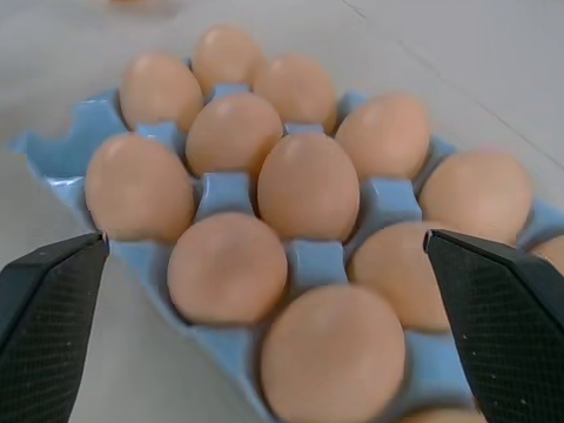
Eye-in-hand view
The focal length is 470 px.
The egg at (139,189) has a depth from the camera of 17.7 cm.
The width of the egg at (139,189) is 4.3 cm.
